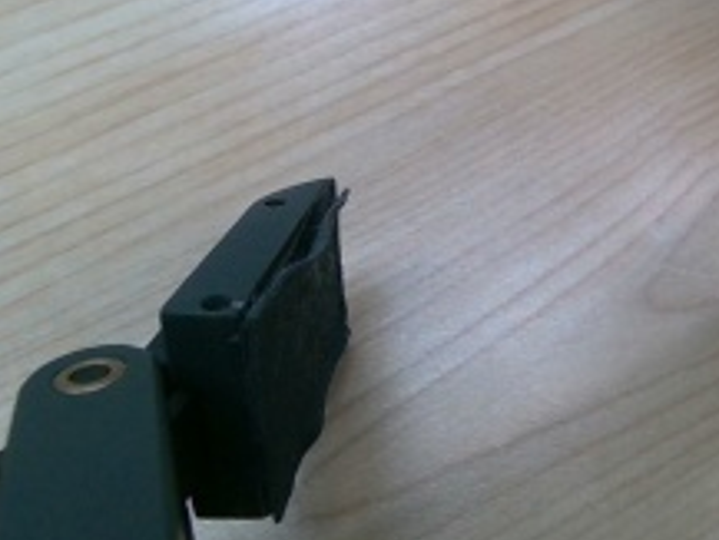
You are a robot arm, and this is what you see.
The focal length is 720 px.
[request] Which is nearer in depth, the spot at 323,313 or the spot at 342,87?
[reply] spot at 323,313
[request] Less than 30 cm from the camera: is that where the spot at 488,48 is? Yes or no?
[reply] Yes
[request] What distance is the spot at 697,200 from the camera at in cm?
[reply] 11.4
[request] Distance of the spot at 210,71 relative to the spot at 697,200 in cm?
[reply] 9.2
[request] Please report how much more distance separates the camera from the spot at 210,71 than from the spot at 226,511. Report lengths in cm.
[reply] 6.4
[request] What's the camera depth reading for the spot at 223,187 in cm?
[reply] 12.9
